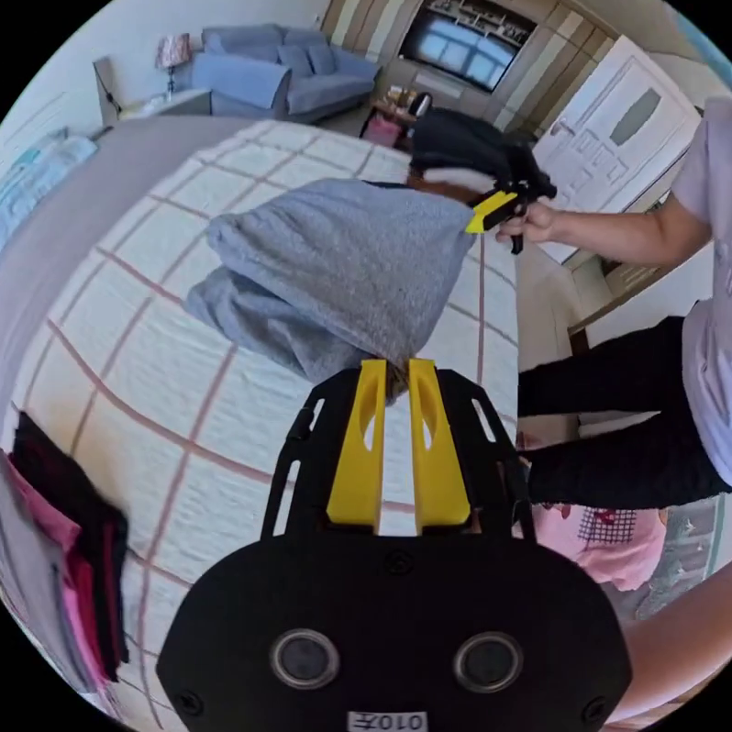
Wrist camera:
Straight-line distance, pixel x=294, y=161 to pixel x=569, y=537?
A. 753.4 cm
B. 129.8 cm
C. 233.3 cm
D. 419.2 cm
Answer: B.
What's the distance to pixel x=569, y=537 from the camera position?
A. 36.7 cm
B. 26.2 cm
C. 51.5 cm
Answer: C.
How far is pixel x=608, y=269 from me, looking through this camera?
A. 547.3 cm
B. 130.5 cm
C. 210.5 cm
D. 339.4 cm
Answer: C.
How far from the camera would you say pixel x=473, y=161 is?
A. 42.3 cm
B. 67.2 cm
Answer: A.
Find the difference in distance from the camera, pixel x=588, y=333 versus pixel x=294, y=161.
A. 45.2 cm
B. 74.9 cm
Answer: B.
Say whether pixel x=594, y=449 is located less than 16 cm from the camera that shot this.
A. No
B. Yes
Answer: A.
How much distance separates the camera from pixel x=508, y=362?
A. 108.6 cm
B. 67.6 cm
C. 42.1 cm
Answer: C.
